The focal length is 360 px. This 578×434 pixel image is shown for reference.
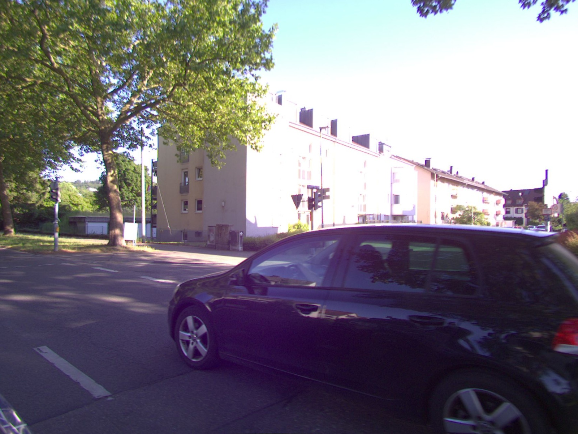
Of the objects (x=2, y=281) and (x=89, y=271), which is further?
(x=89, y=271)

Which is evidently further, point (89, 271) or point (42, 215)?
point (42, 215)

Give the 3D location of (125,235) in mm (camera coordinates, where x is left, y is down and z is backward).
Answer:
(8735, 954, -18963)

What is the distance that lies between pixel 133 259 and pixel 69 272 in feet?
13.1

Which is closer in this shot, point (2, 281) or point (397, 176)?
point (2, 281)

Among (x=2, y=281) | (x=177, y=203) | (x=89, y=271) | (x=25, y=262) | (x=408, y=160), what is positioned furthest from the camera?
(x=408, y=160)

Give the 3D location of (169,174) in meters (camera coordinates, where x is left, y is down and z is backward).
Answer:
(11.20, -3.88, -33.37)

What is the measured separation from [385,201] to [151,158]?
29437 mm

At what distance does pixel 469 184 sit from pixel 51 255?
81331mm

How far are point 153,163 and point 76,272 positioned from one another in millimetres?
27776

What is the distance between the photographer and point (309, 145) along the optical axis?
3407cm

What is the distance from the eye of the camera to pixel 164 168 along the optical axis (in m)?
33.8

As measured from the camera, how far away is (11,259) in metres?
12.4

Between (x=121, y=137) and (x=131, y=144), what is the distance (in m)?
0.95

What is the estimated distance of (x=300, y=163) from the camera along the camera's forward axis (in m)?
32.9

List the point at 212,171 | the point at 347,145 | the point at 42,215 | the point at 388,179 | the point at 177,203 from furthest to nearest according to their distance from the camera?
the point at 42,215 → the point at 388,179 → the point at 347,145 → the point at 177,203 → the point at 212,171

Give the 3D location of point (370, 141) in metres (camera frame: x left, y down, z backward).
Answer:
(-9.84, -8.91, -44.12)

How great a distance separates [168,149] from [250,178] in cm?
1200

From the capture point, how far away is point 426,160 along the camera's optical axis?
2746 inches

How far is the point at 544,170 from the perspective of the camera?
1139cm

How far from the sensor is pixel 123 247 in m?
16.7

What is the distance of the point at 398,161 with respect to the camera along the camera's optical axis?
5096 centimetres

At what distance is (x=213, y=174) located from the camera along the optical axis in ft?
90.5
